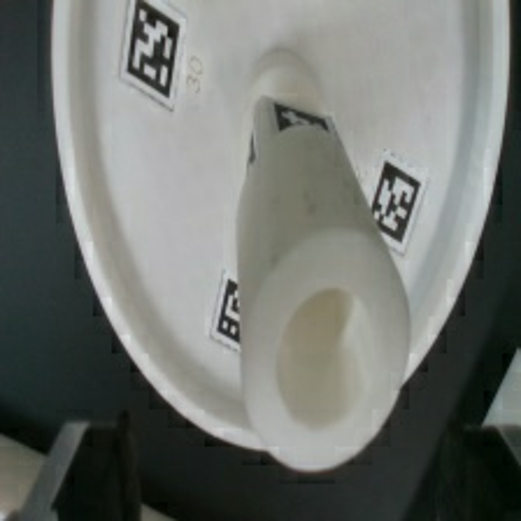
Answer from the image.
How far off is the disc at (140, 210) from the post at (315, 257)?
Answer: Best guess: 12.9 cm.
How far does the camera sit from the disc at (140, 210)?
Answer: It's roughly 18.9 cm from the lens.
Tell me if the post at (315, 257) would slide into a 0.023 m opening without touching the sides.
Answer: no
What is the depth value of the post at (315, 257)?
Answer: Approximately 8.4 cm.
